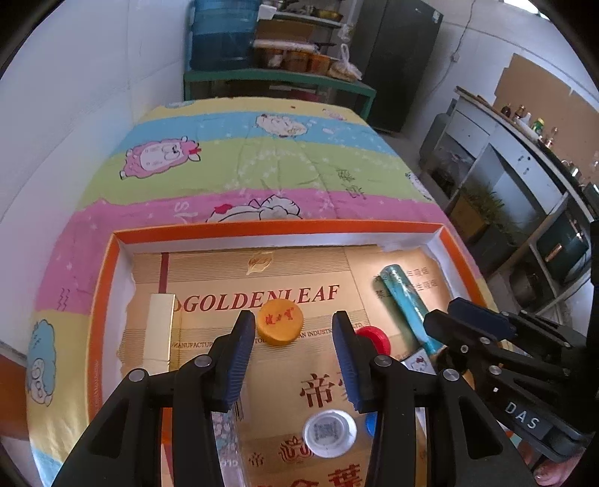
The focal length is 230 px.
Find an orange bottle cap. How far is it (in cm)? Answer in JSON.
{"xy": [279, 324], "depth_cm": 13.9}
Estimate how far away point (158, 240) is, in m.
0.149
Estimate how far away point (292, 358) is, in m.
0.138
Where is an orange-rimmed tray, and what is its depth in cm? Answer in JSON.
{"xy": [277, 226], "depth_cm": 16.6}
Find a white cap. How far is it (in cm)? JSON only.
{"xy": [330, 430], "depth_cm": 11.1}
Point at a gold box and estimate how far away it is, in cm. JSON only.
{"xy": [159, 330], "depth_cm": 11.5}
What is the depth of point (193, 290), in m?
0.152
